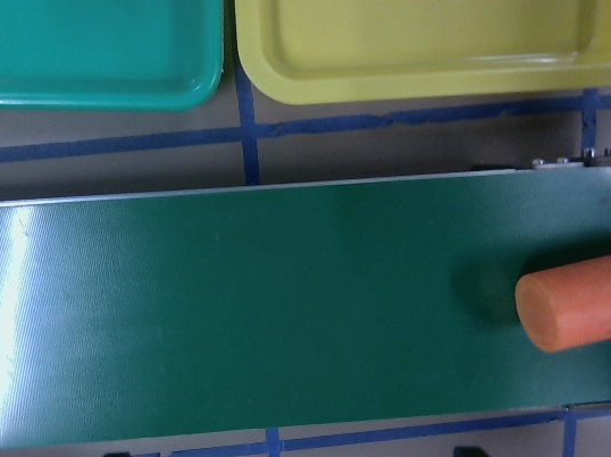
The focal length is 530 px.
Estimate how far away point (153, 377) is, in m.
0.316
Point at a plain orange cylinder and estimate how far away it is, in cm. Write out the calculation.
Location: (563, 301)
Edge pixels: (560, 266), (577, 345)
Span in the image = √((577 - 560)² + (345 - 266)²) = 81 px
Physical span ≈ 4.4 cm
Distance = focal length × physical span / span in the image = 530 × 4.4 / 81 = 28.8 cm
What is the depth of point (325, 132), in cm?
35.7
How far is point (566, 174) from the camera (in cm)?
30.2
